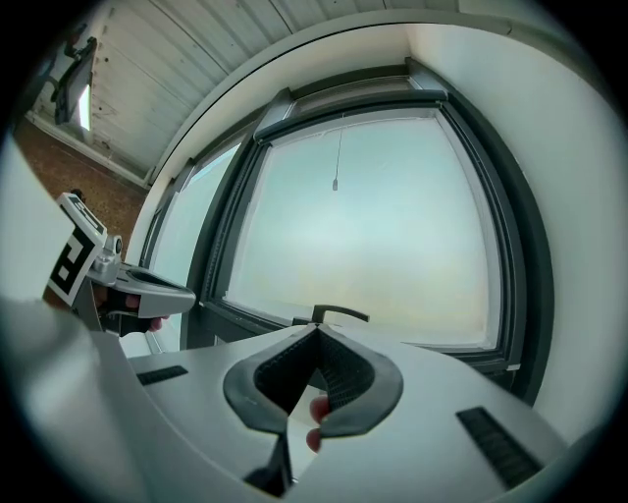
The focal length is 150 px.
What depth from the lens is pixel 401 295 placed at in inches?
11.32

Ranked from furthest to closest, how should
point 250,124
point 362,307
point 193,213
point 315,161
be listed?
1. point 250,124
2. point 193,213
3. point 315,161
4. point 362,307

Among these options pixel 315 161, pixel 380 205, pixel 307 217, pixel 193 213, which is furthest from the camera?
pixel 193 213

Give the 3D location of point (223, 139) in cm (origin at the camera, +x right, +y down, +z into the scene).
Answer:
(-97.2, -115.1, 115.2)

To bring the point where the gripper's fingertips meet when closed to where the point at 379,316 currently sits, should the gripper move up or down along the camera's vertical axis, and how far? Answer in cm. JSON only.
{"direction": "down", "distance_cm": 8.7}

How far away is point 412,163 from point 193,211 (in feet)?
4.117

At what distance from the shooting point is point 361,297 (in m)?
0.319

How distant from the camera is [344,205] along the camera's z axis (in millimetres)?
404

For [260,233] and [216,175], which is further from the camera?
[216,175]

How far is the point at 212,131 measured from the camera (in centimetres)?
110.9

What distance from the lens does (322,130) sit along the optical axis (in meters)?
0.544

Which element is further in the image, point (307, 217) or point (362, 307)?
point (307, 217)

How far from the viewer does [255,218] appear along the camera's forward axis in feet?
1.758

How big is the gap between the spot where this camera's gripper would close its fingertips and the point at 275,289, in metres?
0.331

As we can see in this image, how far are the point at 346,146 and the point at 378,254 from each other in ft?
1.383

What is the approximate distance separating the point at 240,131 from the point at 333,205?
4.501 ft

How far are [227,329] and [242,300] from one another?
0.112 meters

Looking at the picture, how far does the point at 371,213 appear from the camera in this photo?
0.367 meters

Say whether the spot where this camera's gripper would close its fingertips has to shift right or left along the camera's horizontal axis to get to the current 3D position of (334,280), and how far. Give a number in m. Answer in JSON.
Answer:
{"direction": "right", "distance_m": 0.047}

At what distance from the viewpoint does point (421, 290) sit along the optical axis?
0.897ft

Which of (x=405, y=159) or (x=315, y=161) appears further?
(x=315, y=161)

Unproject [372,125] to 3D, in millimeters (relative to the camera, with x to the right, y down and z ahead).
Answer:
(217, -505, 464)

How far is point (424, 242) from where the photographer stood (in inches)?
11.68

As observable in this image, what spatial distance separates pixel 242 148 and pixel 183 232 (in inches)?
30.21

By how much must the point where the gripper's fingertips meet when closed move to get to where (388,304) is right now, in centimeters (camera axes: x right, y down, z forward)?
(15.9, 5.9, 18.7)

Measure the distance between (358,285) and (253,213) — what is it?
47.2 centimetres

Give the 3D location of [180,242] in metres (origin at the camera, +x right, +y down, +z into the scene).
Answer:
(-0.983, -0.070, 0.831)
